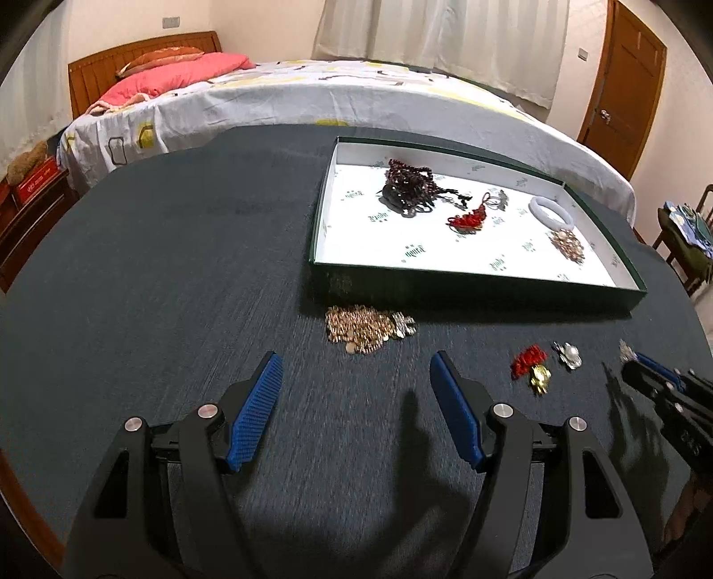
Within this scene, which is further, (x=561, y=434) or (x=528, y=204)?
(x=528, y=204)

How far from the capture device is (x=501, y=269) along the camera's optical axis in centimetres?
20.2

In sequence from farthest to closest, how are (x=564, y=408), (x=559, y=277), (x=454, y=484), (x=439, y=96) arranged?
1. (x=439, y=96)
2. (x=559, y=277)
3. (x=564, y=408)
4. (x=454, y=484)

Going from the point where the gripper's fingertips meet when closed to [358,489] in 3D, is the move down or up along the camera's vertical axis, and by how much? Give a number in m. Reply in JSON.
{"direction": "down", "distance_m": 0.057}

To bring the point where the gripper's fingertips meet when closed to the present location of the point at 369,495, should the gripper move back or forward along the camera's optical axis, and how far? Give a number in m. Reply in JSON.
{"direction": "back", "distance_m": 0.032}

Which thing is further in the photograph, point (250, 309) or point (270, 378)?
point (250, 309)

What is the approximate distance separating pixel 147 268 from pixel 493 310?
0.862 ft

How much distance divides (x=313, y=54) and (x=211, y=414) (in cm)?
211.0

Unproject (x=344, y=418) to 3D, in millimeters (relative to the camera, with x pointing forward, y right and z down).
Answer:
(123, -6, 64)

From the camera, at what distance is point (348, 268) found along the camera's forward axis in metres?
0.14

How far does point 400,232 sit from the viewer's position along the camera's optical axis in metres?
0.22

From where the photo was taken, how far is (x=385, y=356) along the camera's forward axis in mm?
148

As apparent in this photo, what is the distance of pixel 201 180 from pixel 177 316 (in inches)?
7.59

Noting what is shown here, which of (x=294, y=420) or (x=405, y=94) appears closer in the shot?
(x=294, y=420)

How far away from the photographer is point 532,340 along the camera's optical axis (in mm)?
160

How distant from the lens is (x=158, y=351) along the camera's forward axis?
13.3 centimetres

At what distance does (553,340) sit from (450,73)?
6.210 ft

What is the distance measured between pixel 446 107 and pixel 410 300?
0.49m

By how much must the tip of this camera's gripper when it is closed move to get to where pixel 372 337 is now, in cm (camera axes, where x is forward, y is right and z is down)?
(2.3, 0.9, -0.7)

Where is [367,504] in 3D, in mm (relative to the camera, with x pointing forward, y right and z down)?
(96, 5, 98)

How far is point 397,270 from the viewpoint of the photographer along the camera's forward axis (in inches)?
5.58

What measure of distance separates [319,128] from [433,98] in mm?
240

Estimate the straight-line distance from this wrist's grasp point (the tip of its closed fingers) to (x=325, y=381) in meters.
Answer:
0.02

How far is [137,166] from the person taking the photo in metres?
0.30

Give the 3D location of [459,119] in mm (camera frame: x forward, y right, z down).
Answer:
(452, 208, -342)

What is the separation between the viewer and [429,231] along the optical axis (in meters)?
0.23

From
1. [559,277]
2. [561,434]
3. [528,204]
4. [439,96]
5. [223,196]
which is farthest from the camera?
[439,96]
